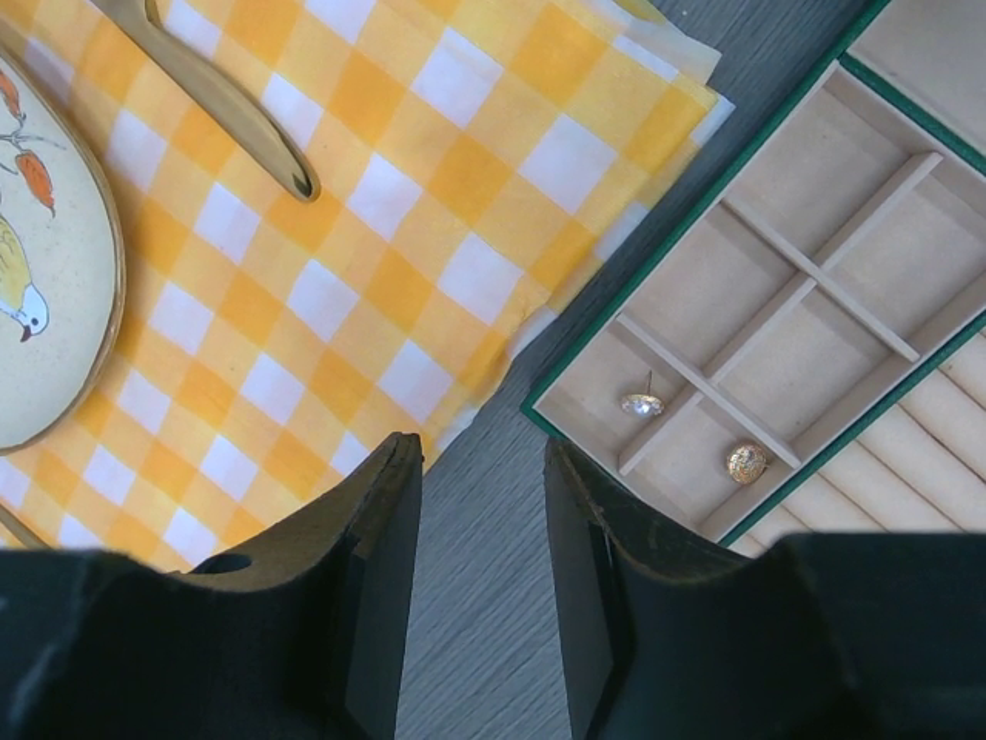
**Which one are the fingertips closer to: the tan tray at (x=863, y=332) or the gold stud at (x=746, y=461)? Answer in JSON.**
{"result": "gold stud"}

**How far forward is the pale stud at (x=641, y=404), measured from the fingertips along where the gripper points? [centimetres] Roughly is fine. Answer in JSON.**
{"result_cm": 5}

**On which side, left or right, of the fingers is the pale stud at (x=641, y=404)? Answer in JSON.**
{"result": "right"}

